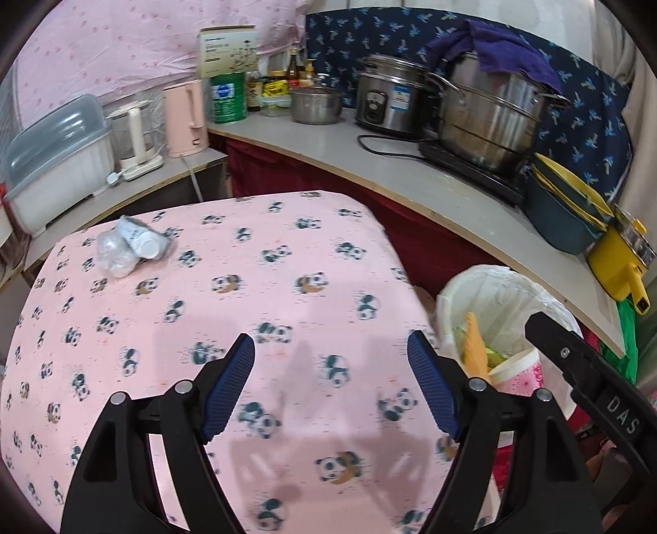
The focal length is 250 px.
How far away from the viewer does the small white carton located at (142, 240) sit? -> about 26.5 cm
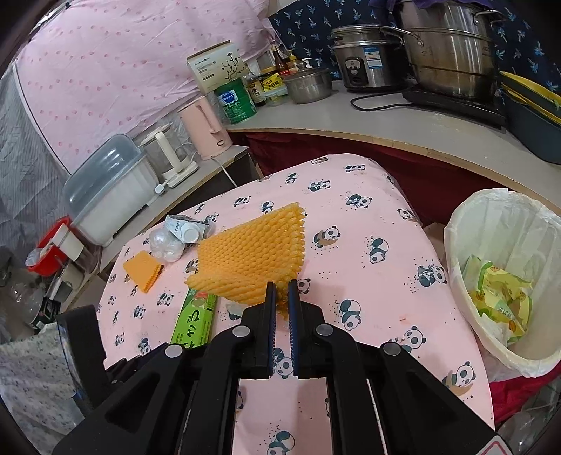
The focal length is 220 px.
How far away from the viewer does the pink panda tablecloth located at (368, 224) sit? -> about 26.1 cm
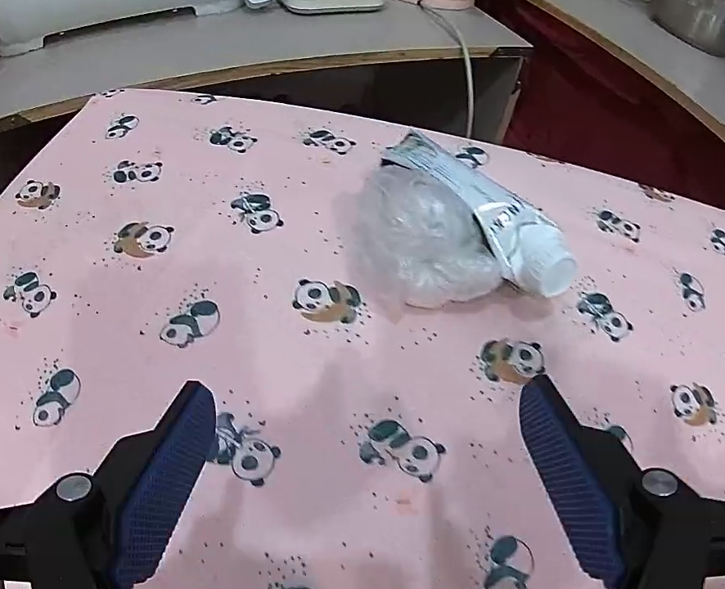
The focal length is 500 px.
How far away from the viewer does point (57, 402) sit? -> about 20.9 cm
